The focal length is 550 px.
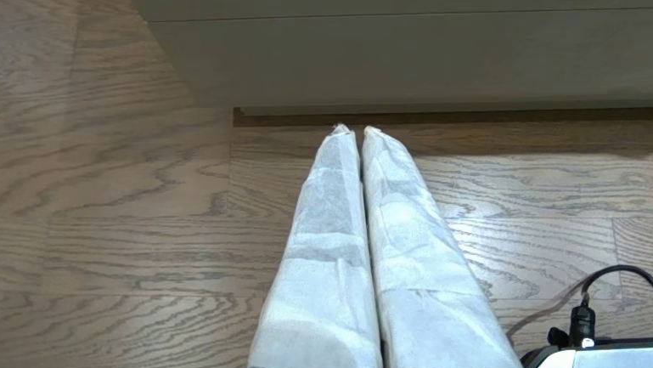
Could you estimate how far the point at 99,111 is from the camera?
97.2cm

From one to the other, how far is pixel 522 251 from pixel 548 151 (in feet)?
0.575

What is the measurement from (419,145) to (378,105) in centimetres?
10.9

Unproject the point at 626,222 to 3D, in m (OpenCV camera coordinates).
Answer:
(0.473, 0.060, 0.891)

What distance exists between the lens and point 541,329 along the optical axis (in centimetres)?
85.0

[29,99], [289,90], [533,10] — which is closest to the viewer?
[533,10]

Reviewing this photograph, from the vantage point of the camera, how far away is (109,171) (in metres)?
0.941

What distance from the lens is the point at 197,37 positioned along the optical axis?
65.5 centimetres

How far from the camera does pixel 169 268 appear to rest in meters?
0.894

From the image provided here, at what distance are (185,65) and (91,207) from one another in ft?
1.153

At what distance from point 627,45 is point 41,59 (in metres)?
0.953

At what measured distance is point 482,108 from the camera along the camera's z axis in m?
0.886

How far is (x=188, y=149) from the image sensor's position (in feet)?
3.110

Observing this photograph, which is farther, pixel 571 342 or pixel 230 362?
pixel 230 362

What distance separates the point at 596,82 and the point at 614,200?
0.735 ft

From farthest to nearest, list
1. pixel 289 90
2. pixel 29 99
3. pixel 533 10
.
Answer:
pixel 29 99 → pixel 289 90 → pixel 533 10

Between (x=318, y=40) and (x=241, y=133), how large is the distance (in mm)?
332

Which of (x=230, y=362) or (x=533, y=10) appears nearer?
(x=533, y=10)

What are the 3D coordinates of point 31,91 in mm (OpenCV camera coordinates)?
(-536, -168, 987)

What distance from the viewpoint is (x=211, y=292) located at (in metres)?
0.881

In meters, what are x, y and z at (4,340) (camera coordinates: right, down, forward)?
(-0.516, 0.250, 0.873)

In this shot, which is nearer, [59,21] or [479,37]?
[479,37]

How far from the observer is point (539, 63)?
0.726m
